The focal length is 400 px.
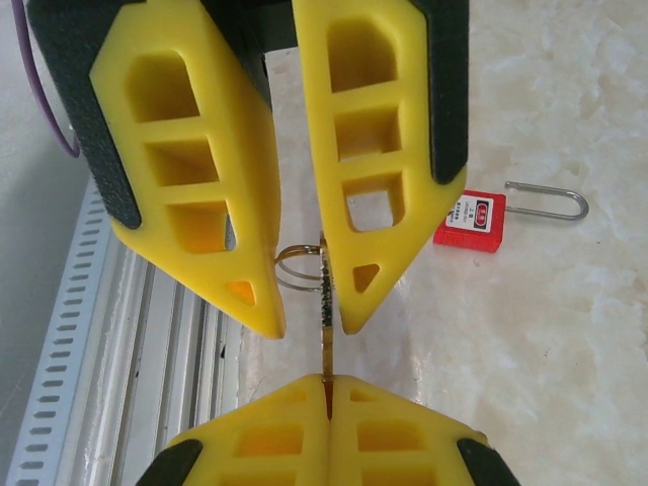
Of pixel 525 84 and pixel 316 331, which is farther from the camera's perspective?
pixel 525 84

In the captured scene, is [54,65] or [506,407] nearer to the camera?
[54,65]

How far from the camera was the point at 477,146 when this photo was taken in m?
0.325

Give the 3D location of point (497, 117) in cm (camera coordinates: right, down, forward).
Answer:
(14.6, -10.9, 33.4)

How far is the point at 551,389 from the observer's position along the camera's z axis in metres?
0.243

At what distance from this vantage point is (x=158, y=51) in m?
0.062

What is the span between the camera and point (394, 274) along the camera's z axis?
76mm

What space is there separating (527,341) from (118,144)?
264 millimetres

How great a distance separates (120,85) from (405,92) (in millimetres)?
46

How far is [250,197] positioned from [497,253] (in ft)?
0.830

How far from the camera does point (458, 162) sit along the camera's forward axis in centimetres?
6.8

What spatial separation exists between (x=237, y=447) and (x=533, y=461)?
0.765ft

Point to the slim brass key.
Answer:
(325, 304)

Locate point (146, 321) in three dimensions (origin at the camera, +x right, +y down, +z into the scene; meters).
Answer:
(-0.140, 0.058, 0.311)

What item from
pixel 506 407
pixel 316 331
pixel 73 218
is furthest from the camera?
pixel 73 218

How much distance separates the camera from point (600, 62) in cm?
33.9

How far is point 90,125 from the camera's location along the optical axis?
0.066 m

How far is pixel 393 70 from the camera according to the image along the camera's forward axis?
0.221ft
